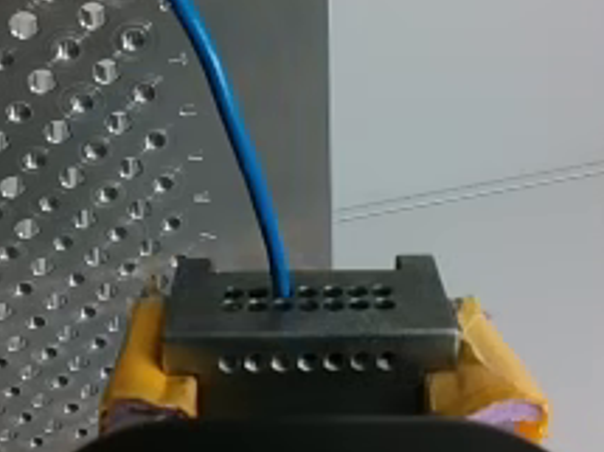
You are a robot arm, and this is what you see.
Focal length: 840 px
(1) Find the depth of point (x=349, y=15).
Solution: Approx. 101.9 centimetres
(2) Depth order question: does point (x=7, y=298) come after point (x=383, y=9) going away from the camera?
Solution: Nope
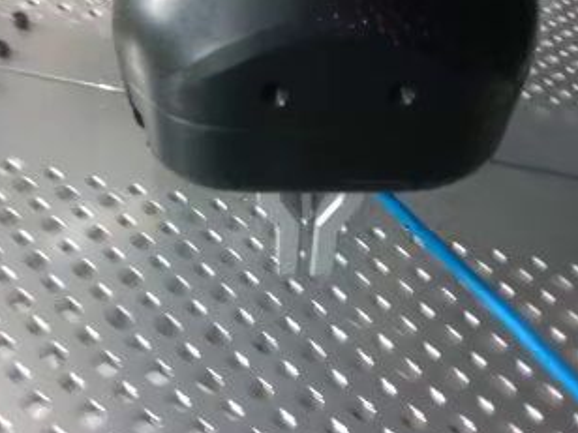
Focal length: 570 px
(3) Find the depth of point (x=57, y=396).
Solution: Approx. 20.6 centimetres
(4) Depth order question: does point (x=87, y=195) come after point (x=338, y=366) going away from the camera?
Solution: Yep
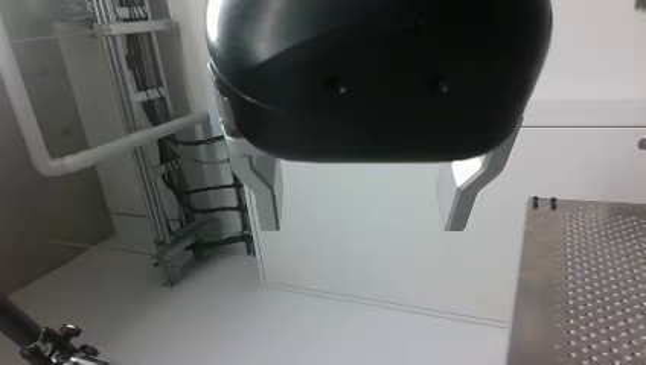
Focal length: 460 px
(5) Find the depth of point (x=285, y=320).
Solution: Approx. 170.3 centimetres
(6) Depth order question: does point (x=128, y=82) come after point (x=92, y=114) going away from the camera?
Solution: Nope
